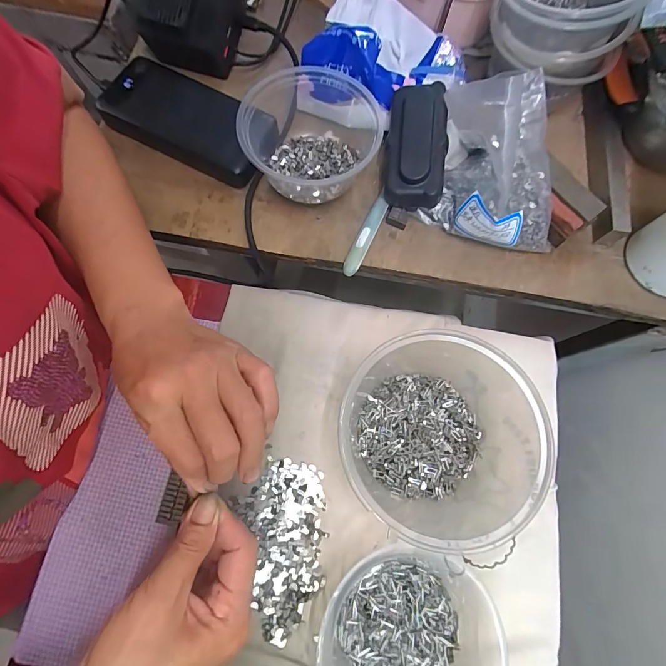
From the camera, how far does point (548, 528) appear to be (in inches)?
12.07

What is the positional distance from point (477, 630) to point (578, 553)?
305 millimetres

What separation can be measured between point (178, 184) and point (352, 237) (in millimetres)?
168

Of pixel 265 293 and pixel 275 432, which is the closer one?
pixel 275 432

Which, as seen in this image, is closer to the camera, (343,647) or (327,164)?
(343,647)

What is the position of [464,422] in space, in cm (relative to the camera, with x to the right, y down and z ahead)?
(11.1, 7.6, 31.2)

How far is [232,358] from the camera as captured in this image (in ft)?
0.715

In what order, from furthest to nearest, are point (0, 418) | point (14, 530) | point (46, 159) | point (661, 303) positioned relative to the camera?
point (661, 303), point (14, 530), point (46, 159), point (0, 418)

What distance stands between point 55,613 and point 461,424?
338 mm

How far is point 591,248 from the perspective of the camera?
33.6 cm

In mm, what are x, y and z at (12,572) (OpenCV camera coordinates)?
(-267, 199, 308)

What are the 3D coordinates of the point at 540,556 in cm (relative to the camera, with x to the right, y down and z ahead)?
(16.9, 18.1, 30.1)

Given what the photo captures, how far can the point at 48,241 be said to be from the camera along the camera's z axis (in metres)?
0.223

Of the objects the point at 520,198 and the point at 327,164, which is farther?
the point at 327,164

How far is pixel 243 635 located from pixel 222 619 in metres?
0.019

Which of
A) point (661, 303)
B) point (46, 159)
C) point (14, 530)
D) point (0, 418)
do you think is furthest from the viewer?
point (661, 303)

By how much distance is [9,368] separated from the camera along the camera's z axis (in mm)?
194

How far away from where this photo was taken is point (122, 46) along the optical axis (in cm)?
47.2

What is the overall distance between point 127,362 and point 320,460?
0.549ft

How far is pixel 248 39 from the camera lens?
0.379 metres

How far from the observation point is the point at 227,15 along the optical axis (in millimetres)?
340

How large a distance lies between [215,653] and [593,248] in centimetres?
40.9

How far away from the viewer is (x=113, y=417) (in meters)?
0.309
